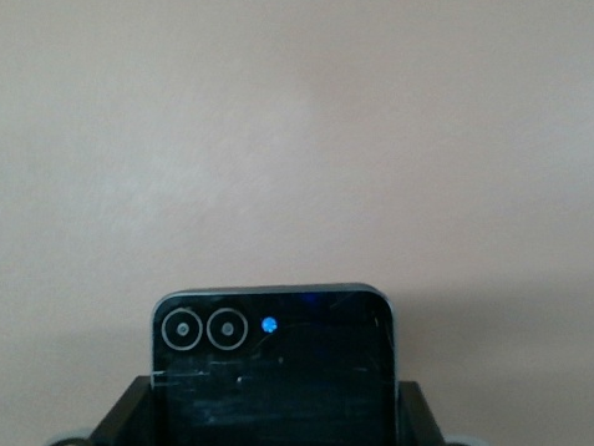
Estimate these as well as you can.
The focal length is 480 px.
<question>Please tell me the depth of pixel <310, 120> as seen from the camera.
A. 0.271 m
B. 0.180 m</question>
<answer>A. 0.271 m</answer>
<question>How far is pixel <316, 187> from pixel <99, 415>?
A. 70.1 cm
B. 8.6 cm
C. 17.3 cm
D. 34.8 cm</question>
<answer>C. 17.3 cm</answer>
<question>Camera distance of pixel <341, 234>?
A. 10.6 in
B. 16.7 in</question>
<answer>A. 10.6 in</answer>
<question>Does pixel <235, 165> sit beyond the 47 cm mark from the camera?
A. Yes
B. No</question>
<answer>B. No</answer>
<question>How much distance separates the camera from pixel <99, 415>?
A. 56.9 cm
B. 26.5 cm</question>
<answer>B. 26.5 cm</answer>
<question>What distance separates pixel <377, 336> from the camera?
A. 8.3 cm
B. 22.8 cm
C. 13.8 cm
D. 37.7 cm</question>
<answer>C. 13.8 cm</answer>
